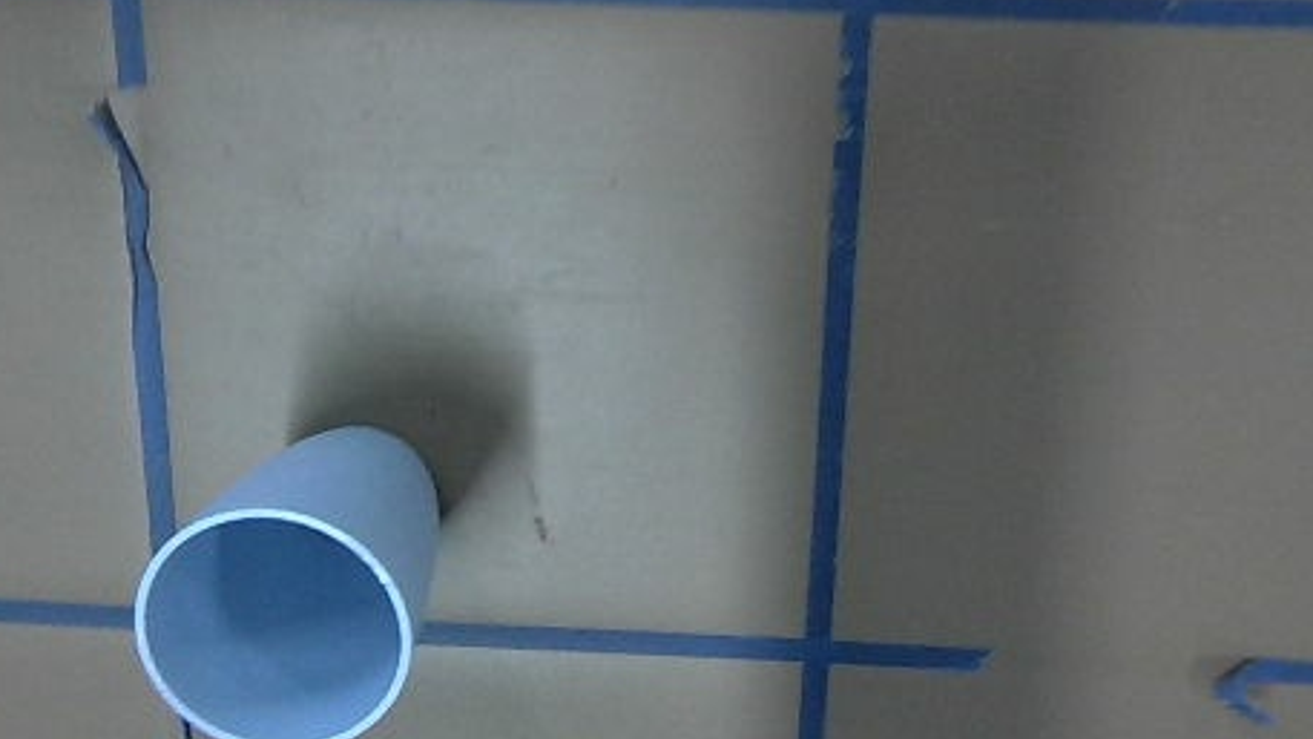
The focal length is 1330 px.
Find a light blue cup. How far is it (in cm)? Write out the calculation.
Pixel: (282, 608)
Opposite edges: (177, 709), (435, 497)
Apparent size = √((435 − 177)² + (709 − 497)²) = 334 px
Real size ≈ 10.7 cm
Distance = focal length × real size / apparent size = 1330 × 10.7 / 334 = 42.6 cm
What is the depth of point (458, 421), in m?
0.476
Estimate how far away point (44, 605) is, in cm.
50.1
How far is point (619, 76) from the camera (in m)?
0.441
